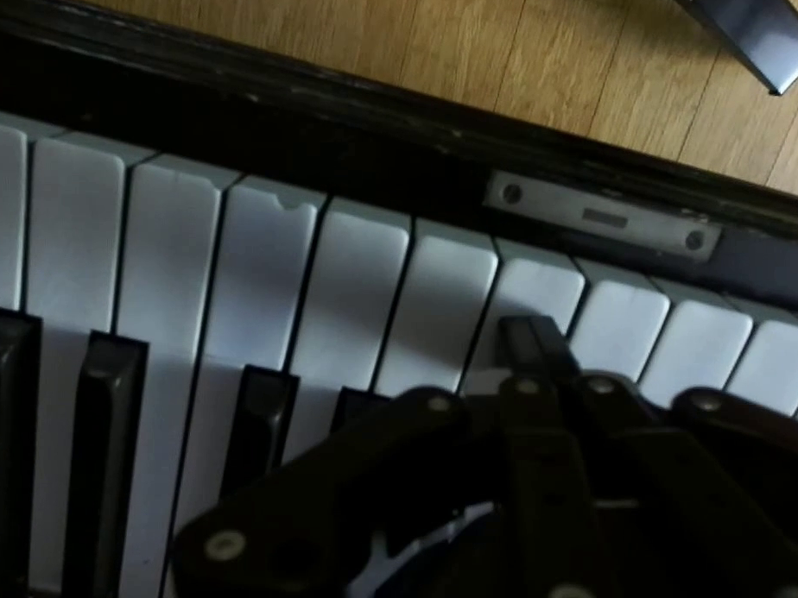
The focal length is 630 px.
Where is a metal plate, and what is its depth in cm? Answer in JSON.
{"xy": [602, 217], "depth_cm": 17.9}
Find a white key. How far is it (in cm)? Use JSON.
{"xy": [541, 286], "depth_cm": 16.5}
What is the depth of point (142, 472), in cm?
18.4
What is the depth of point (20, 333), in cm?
16.4
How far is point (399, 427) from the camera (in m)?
0.112
